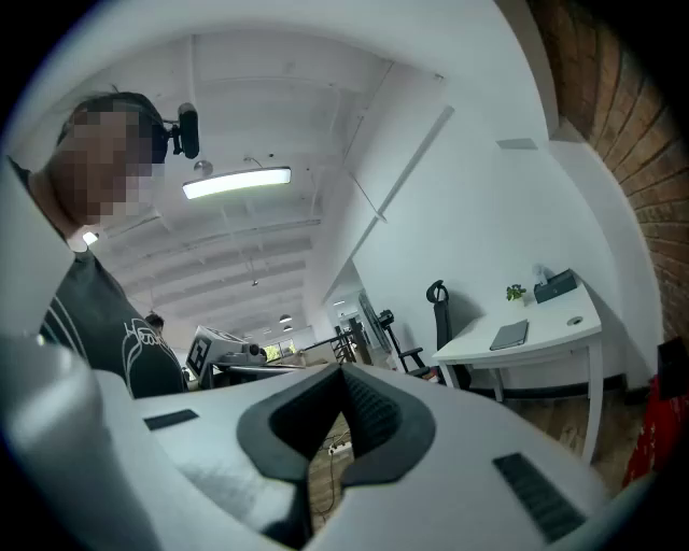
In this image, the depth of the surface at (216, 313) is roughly 4.47 meters.
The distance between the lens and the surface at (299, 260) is 4.77 meters.
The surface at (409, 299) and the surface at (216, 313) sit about 5.72 meters from each other.
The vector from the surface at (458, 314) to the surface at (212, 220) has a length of 3.81 meters.
